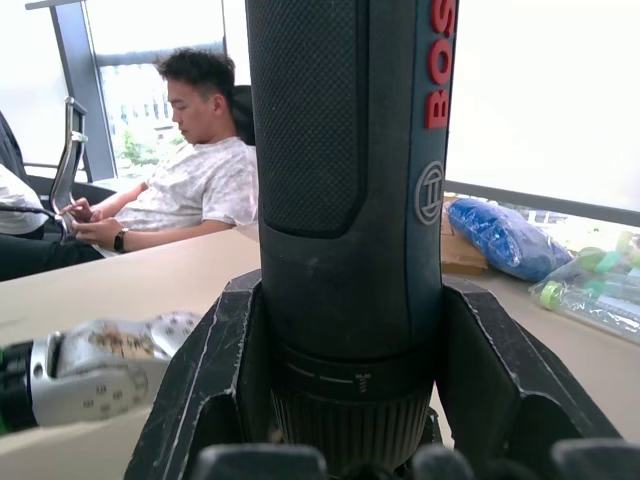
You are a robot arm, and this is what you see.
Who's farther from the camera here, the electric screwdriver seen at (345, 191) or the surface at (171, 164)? surface at (171, 164)
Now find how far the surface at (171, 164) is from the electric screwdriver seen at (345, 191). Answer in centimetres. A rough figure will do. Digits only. 122
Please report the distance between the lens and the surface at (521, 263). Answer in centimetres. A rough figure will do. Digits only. 52
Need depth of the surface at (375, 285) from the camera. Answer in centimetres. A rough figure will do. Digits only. 7
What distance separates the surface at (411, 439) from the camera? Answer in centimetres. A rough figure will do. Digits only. 9
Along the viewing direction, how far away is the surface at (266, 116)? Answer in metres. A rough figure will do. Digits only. 0.07
